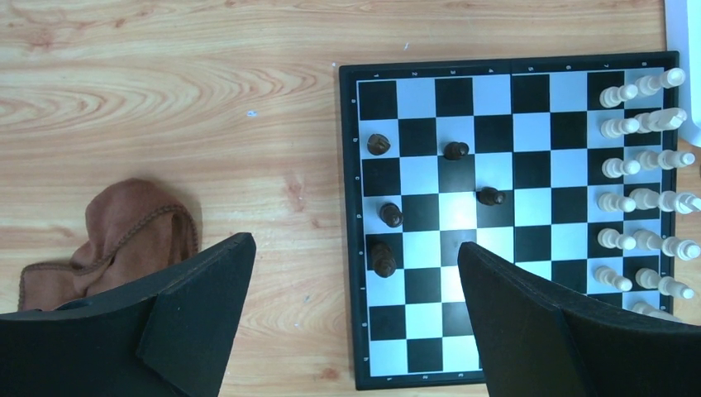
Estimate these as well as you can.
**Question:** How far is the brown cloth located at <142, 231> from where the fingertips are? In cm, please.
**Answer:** 21.1 centimetres

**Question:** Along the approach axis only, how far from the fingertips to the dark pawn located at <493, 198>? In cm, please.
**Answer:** 10.3 centimetres

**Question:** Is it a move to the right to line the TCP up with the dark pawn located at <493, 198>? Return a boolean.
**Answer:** true

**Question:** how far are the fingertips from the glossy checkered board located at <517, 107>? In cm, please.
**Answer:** 22.1 centimetres

